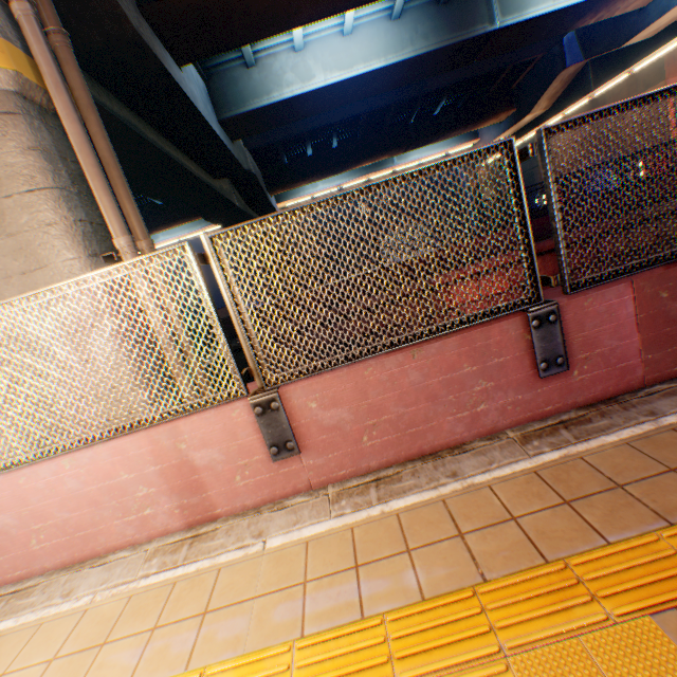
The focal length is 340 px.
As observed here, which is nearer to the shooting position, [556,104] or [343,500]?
[343,500]

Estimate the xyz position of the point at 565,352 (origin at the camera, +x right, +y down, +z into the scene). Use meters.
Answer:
(1.84, 0.12, 2.74)

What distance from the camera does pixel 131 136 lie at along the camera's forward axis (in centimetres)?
862

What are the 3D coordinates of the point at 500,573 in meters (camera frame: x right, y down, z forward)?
(0.88, 1.28, 1.83)

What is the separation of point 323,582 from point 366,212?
48062 millimetres

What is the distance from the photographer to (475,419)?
2.91m

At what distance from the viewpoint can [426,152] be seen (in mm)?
28141

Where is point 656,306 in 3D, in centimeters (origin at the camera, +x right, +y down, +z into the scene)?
(261, -27, 278)

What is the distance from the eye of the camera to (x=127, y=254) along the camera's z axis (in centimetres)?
432

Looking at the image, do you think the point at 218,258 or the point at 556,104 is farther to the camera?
the point at 556,104

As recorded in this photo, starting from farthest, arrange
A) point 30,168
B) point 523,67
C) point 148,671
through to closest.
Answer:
point 523,67, point 30,168, point 148,671

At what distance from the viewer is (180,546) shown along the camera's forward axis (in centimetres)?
280

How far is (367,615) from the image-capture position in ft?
6.05

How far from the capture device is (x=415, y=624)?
5.62 feet

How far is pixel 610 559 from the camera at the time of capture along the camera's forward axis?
5.69 ft

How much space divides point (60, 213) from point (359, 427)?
13.6ft

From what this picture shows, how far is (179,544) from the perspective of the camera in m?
2.82

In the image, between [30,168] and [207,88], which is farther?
[207,88]

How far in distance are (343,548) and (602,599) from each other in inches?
56.1

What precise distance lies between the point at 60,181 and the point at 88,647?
4521 millimetres

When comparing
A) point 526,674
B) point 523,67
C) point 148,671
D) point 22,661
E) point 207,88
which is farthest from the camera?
point 523,67

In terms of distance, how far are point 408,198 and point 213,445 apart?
4620 cm

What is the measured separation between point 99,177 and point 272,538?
454 cm
